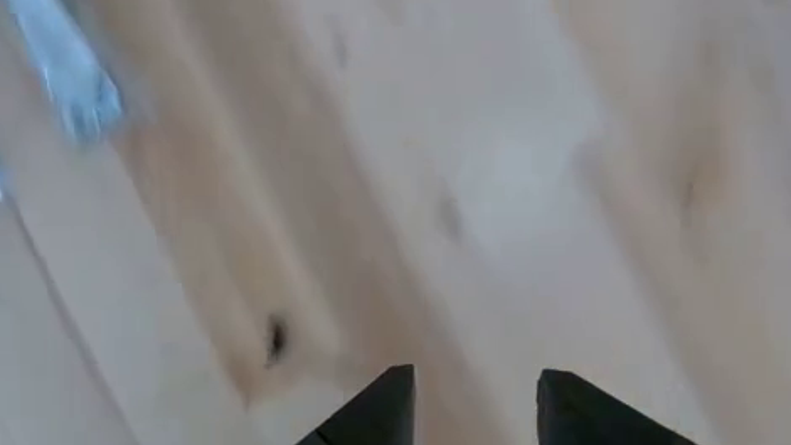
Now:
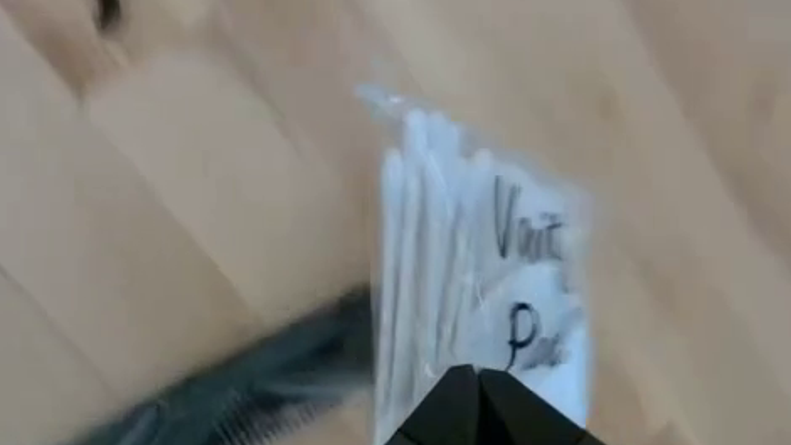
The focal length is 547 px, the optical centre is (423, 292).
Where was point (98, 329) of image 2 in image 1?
out of view
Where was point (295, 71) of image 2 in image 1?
hidden
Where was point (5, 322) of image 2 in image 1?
out of view
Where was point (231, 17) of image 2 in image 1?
[358, 360]
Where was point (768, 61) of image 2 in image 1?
out of view
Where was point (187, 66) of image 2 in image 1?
[321, 392]
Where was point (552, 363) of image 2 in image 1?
out of view
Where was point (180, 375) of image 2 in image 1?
out of view
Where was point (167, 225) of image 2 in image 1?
out of view
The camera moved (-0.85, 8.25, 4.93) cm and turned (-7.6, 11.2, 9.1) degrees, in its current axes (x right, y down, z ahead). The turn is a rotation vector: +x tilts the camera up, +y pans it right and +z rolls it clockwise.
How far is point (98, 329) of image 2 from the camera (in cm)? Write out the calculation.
In image 1: out of view, so can't triangulate
Depth by eye ≈ 15.2 cm
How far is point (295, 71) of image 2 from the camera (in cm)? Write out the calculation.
In image 1: hidden, so can't triangulate
Depth by eye ≈ 15.7 cm
